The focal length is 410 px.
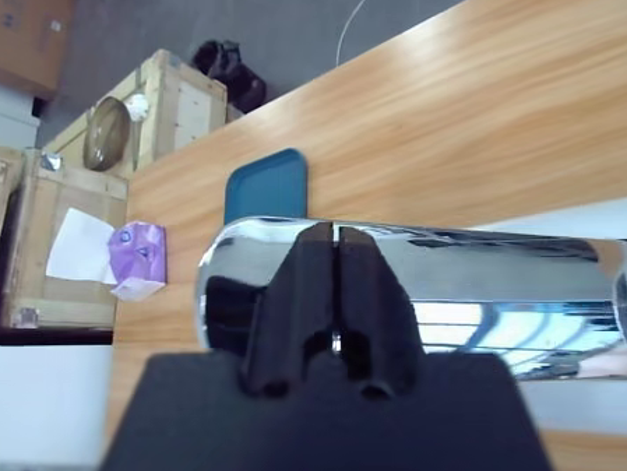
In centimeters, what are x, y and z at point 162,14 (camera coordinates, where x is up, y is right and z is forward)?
(143.8, -98.3, 280.3)

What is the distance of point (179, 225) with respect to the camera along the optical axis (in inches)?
30.16

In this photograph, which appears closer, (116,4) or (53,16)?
(116,4)

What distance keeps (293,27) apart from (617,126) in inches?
69.55

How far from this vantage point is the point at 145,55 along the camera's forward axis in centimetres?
284.3

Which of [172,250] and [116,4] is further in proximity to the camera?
[116,4]

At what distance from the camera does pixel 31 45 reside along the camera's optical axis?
382.9 centimetres

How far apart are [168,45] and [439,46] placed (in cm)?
258.1

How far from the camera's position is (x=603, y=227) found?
0.161m

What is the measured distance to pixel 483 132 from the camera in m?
0.425

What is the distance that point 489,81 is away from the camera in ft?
1.417

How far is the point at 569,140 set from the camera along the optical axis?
1.213ft

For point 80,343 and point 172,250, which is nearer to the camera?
point 172,250

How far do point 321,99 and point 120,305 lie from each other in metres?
0.584

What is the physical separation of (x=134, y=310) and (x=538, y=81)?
75.8cm

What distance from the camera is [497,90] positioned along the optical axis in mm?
424

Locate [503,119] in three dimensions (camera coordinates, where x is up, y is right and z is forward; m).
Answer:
(0.116, 0.189, 0.414)

